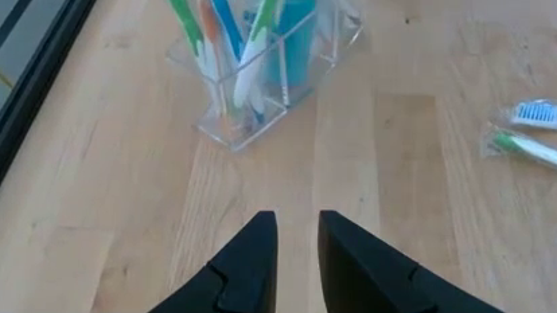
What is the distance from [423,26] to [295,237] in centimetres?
24.0

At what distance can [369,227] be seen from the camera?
299mm

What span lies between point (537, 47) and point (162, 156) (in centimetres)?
32.9

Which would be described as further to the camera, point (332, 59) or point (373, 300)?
point (332, 59)

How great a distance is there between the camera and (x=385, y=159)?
328 mm

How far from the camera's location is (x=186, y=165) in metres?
0.338

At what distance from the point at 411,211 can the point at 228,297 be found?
0.260m

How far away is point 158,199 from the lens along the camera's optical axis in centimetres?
32.2

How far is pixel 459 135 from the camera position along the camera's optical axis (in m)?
0.336

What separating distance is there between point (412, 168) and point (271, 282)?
0.259 metres

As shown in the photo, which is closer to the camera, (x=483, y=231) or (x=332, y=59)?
(x=483, y=231)

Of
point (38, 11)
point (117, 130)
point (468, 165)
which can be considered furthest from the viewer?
point (38, 11)

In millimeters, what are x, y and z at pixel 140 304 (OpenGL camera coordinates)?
(-90, -96, -278)

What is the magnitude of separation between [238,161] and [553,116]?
238 mm

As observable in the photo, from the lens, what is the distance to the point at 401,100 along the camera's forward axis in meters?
0.359

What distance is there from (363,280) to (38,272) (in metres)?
0.293

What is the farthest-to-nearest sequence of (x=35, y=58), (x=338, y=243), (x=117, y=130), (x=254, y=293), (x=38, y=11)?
(x=38, y=11) → (x=35, y=58) → (x=117, y=130) → (x=338, y=243) → (x=254, y=293)

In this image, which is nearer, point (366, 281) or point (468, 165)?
point (366, 281)

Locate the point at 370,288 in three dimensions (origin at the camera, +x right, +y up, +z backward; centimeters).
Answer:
(1.5, -2.1, -7.1)

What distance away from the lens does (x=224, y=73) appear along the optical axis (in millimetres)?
301

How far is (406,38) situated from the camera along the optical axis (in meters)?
0.400

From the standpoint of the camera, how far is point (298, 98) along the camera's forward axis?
367 millimetres

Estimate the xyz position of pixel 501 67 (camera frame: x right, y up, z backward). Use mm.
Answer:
(185, 74, -371)
